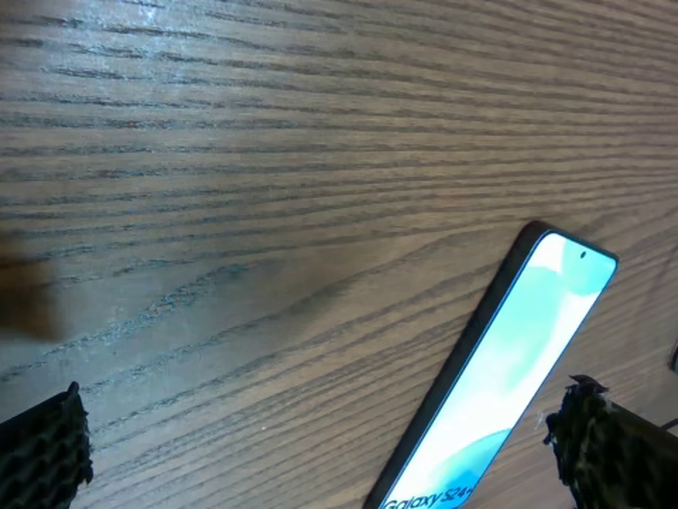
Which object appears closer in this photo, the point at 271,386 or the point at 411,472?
the point at 271,386

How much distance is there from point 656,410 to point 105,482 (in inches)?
19.63

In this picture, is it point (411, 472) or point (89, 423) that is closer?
point (89, 423)

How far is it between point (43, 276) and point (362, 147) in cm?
8.2

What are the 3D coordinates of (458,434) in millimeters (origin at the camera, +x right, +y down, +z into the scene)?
(55, 83, 215)

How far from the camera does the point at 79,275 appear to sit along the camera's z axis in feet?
0.32

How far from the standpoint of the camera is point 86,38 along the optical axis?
0.260 feet

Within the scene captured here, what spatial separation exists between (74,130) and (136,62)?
0.02 m

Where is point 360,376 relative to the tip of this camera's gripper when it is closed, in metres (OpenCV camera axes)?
(0.015, 0.011, 0.073)

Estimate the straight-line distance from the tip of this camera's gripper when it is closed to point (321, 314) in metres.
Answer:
0.05

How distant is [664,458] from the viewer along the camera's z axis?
0.07m

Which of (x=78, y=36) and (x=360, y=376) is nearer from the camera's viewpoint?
(x=78, y=36)

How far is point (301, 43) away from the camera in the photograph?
0.10 m

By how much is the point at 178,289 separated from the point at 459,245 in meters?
0.10

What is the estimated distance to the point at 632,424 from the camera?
0.08 metres

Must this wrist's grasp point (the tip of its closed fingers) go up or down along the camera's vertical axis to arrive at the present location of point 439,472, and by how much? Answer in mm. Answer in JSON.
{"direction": "down", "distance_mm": 71}

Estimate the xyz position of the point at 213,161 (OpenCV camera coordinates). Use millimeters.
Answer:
(-28, -21, 103)

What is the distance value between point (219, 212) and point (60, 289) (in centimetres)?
3.9

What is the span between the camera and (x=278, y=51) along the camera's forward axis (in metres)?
0.10

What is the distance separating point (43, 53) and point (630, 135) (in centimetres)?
20.8

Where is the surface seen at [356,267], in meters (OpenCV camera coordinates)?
(0.005, 0.004, 0.142)

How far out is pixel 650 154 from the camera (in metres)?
0.21

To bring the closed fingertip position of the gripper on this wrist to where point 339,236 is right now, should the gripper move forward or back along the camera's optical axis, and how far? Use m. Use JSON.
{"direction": "forward", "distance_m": 0.038}

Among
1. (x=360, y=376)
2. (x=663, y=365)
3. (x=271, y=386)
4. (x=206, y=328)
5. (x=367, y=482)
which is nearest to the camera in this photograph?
(x=206, y=328)

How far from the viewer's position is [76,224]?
0.302 ft

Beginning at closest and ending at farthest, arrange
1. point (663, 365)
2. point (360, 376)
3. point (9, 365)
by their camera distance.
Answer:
point (9, 365) < point (360, 376) < point (663, 365)

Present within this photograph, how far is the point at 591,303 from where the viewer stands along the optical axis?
225 mm
